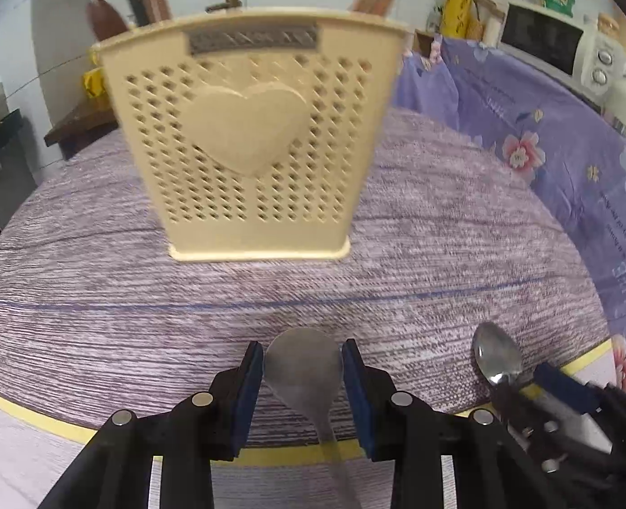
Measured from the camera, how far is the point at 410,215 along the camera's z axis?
0.237 metres

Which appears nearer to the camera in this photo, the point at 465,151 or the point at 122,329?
the point at 122,329

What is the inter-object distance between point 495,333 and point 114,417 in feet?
0.723

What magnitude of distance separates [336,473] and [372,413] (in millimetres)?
72

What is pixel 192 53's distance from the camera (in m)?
0.083

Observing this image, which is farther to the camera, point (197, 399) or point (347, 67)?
point (347, 67)

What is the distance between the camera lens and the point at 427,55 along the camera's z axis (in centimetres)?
85.6

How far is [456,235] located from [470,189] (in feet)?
0.337

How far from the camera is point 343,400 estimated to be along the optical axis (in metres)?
0.133

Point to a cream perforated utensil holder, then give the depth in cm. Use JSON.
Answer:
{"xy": [253, 154], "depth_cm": 12.7}

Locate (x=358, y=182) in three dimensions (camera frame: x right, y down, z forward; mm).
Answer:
(25, -40, 149)

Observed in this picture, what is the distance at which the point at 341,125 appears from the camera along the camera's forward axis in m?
0.119

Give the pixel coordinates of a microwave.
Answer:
(546, 41)

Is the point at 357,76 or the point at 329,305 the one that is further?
the point at 329,305

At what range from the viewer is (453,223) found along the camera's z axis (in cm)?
23.7

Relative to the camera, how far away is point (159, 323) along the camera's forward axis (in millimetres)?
151

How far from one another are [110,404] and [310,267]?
16.0 cm

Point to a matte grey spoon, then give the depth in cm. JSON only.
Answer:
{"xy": [304, 373], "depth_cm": 11.5}

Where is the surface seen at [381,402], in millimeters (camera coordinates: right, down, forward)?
(22, 45, 75)

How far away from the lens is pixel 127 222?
20.5 cm

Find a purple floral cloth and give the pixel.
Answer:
(573, 154)
